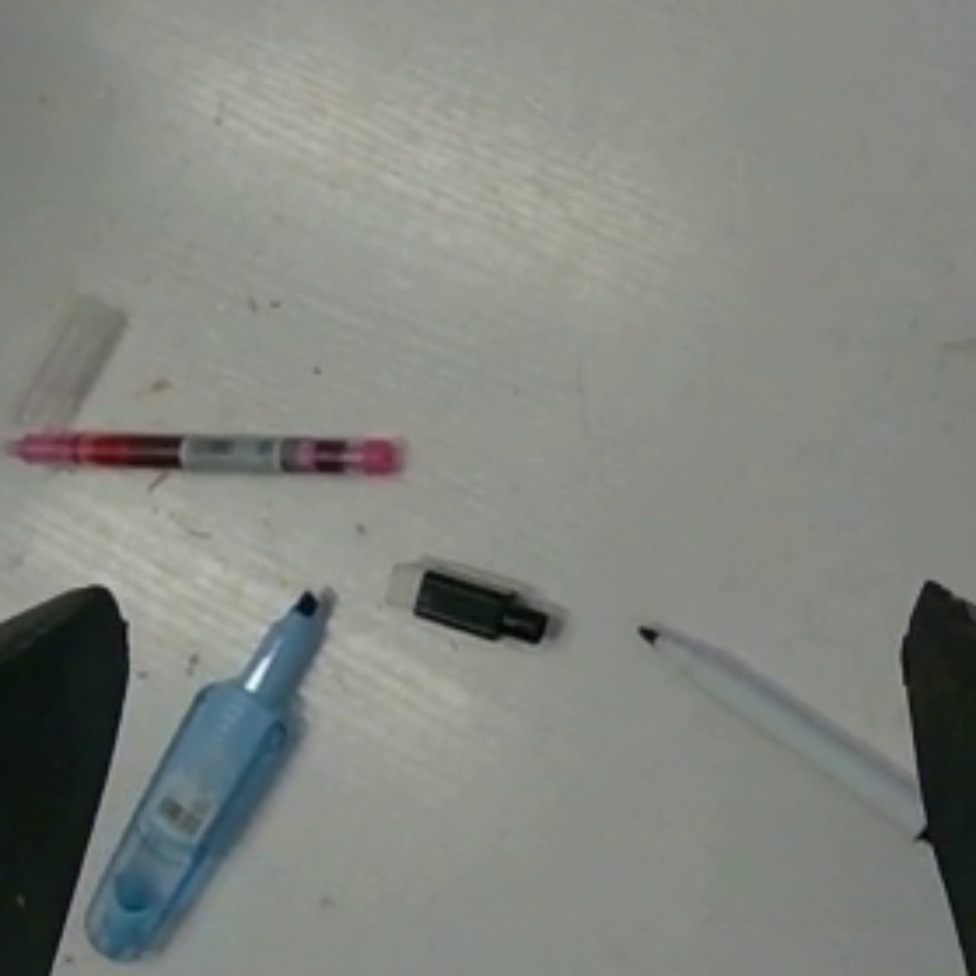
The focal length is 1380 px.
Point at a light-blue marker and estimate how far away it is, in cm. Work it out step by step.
Location: (229, 750)
Edge pixels: (119, 959), (309, 593)
Size in the image = √((309 − 119)² + (959 − 593)²) = 412 px
Actual size ≈ 11.7 cm
Distance = focal length × actual size ÷ size in the image = 1380 × 11.7 ÷ 412 = 39.2 cm
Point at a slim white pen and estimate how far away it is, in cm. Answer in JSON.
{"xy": [788, 722], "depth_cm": 34.3}
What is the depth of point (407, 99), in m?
0.37
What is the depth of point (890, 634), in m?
0.34
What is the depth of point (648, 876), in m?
0.35
